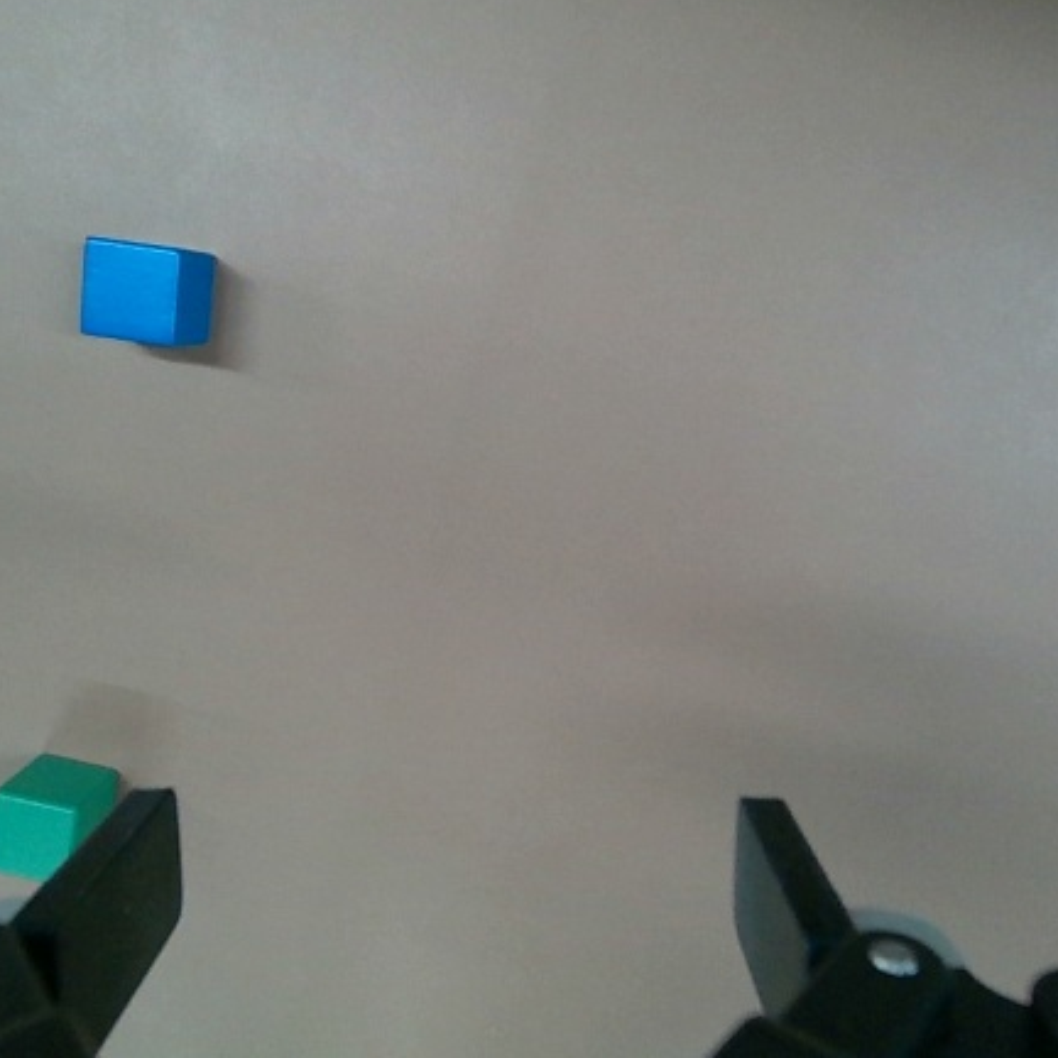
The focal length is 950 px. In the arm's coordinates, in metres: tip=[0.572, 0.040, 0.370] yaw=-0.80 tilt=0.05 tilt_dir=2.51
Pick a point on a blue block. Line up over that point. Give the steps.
Blue block: pixel (145, 292)
Where the gripper would land: (536, 497)
Gap right in the image ≈ -0.197 m
Gap up in the image ≈ 0.113 m
Image right, in the arm's axes = (cos(yaw), sin(yaw)) = (cos(-0.80), sin(-0.80)) = (0.697, -0.717)
Image up, in the arm's axes = (-sin(yaw), cos(yaw)) = (0.717, 0.697)
Move = gap right × image right + gap up × image up = -0.197 × (0.697, -0.717) + 0.113 × (0.717, 0.697) = (-0.056, 0.220) m
Goal = tip + move = (0.572, 0.040) + (-0.056, 0.220) = (0.516, 0.260) m
Distance to move = √((-0.056)² + 0.220²) = 0.227 m
Already lined up (within 0.02 m)? 0.227 ≥ 0.02, so no
